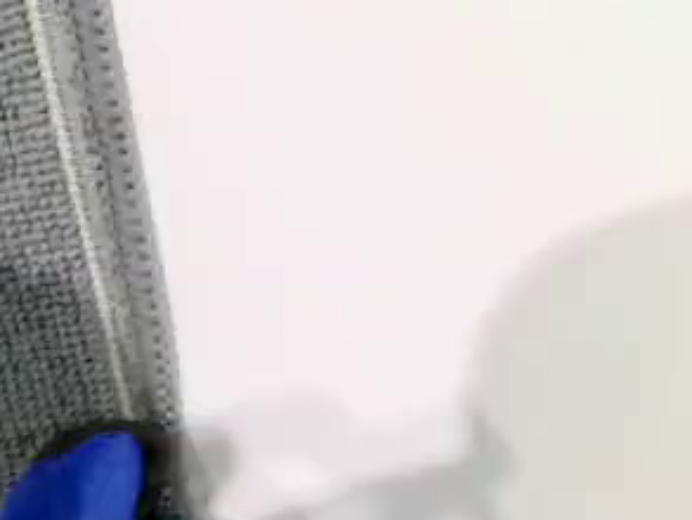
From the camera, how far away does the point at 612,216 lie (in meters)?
0.12

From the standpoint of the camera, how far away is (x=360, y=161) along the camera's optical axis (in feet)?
0.43

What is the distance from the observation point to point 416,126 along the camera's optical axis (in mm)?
128

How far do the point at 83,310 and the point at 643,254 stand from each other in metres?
0.07

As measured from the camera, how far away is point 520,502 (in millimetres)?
133

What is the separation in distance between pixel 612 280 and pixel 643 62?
0.93 inches

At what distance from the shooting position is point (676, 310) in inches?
4.85

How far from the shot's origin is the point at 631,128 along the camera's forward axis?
121 millimetres

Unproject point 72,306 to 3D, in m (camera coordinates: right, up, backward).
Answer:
(-0.038, -0.006, -0.144)

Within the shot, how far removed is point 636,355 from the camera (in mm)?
126

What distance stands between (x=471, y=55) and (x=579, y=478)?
2.01 inches

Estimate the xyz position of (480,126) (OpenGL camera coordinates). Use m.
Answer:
(0.015, 0.015, -0.126)

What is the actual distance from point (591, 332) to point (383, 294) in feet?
0.08

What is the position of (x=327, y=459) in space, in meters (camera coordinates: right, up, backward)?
(-0.002, -0.026, -0.139)

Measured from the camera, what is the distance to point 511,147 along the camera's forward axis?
0.12 metres

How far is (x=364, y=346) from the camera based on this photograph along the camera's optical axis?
0.441 ft
